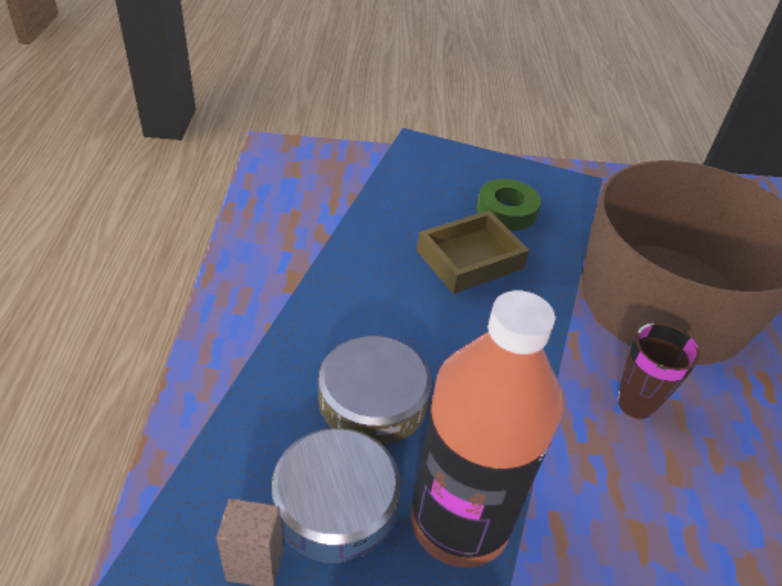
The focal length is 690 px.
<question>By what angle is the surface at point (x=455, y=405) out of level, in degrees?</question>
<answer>About 62 deg</answer>
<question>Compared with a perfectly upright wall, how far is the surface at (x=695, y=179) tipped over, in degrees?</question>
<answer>About 2 deg</answer>
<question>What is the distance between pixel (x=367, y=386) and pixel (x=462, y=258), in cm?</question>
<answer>About 20.3cm</answer>
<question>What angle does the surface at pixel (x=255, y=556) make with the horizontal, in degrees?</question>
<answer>About 90 deg</answer>
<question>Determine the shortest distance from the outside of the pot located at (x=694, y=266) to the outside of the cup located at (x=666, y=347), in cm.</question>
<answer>About 2.7cm</answer>
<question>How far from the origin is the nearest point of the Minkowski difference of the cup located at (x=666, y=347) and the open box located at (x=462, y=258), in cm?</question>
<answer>About 15.1cm</answer>
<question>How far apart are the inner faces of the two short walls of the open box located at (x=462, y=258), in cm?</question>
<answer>About 7.1cm</answer>
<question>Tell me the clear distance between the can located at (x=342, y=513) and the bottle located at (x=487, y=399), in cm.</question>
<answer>About 0.9cm</answer>
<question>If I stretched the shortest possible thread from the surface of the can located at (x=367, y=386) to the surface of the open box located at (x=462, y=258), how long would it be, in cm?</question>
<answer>About 10.3cm</answer>
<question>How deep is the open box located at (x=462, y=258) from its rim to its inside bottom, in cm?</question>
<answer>About 1.8cm</answer>
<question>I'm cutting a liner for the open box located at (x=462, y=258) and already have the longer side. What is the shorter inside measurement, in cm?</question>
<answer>About 5.4cm</answer>
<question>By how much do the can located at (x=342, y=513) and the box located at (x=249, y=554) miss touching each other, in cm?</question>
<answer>About 0.4cm</answer>
